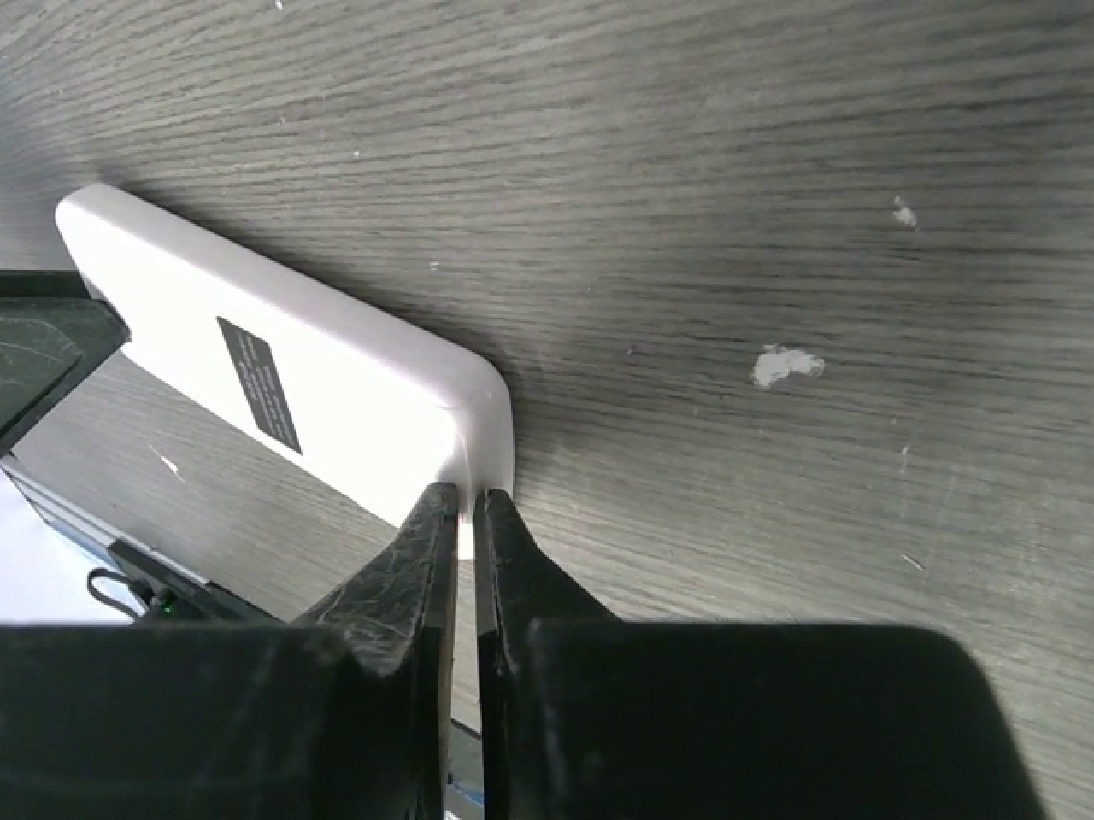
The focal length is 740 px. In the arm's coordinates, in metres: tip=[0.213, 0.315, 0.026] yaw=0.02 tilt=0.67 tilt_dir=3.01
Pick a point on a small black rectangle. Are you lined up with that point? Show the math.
Small black rectangle: pixel (252, 359)
Spot straight below the gripper: (512, 451)
Offset right in the image ≈ -0.057 m
Offset up in the image ≈ 0.009 m
Image right, in the arm's axes = (cos(yaw), sin(yaw)) = (cos(0.02), sin(0.02)) = (1.000, 0.020)
Image up, in the arm's axes = (-sin(yaw), cos(yaw)) = (-0.020, 1.000)
Move = offset right · image right + offset up · image up = -0.057 · (1.000, 0.020) + 0.009 · (-0.020, 1.000) = (-0.057, 0.008) m
New position = tip + move = (0.213, 0.315) + (-0.057, 0.008) = (0.156, 0.323) m
Length of the move = √((-0.057)² + 0.008²) = 0.058 m
Lined up (within 0.02 m)? 0.058 ≥ 0.02, so no
